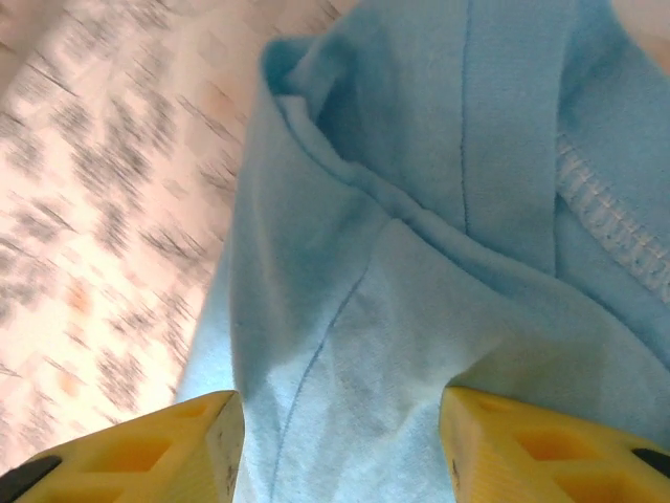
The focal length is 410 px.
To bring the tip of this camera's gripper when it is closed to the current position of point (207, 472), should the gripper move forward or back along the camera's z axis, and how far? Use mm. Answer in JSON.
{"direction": "back", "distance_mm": 23}

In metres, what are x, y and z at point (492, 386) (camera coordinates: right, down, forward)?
(0.032, 0.028, 0.084)

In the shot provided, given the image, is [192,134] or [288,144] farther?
[192,134]

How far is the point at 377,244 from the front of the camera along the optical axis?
0.090 meters

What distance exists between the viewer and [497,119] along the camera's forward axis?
0.078 metres

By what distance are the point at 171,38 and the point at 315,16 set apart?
0.045 meters

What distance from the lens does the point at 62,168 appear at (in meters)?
0.141

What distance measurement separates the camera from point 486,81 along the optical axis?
7.7cm

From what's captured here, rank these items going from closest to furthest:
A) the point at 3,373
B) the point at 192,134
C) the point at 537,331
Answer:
the point at 537,331 < the point at 192,134 < the point at 3,373

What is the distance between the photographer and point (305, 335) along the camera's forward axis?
9.8 centimetres

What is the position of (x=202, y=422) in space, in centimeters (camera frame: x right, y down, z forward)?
(-2.5, 3.1, 7.4)

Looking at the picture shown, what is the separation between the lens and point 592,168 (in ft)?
0.243

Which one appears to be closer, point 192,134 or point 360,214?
point 360,214

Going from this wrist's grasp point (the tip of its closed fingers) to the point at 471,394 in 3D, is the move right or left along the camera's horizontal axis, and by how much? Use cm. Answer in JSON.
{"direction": "right", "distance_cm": 2.6}

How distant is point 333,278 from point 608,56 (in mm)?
67

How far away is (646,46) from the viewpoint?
2.65 inches

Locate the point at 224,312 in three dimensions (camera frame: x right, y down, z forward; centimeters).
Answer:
(-3.2, 1.8, 11.7)

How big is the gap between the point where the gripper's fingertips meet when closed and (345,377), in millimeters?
7

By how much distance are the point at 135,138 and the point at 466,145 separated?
9.7 cm

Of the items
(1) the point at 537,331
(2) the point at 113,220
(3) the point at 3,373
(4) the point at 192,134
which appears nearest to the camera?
(1) the point at 537,331

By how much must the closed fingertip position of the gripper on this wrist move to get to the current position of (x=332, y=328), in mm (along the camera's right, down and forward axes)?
(-3, -17, 3)

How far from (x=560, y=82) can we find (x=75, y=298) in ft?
0.545

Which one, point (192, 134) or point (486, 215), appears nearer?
point (486, 215)

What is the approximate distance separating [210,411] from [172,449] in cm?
1.3

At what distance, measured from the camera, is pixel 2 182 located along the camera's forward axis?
0.521 feet

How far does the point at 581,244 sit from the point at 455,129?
3.3cm

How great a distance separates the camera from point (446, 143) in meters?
0.082
